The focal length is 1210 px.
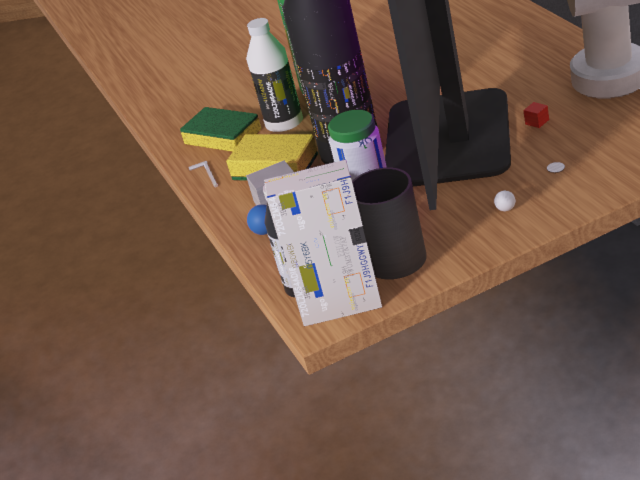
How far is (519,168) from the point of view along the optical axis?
1.579 meters

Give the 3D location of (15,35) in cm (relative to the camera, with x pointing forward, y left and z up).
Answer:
(474.0, 119.3, 80.1)

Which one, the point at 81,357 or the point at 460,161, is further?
the point at 81,357

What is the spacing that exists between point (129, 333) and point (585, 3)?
1730 millimetres

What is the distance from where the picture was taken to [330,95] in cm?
160.6

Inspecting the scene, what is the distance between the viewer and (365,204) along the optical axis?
1389 mm

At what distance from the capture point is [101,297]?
3170 millimetres

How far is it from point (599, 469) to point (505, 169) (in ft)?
3.212

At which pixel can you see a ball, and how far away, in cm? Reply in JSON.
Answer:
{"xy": [257, 219], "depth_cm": 155.7}

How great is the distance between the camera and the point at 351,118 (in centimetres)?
148.4

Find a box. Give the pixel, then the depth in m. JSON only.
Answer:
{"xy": [323, 242], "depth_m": 1.347}

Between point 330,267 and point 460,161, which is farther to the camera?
point 460,161

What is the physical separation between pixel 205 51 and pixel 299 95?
0.914 feet

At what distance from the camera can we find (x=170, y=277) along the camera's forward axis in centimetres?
317.5

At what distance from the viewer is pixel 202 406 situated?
2.737m

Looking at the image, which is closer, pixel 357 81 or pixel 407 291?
pixel 407 291

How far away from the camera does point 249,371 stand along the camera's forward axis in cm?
280.0

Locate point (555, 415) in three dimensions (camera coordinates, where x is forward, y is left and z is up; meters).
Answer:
(2.479, -0.482, -0.359)

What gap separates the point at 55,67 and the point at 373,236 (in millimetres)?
3230
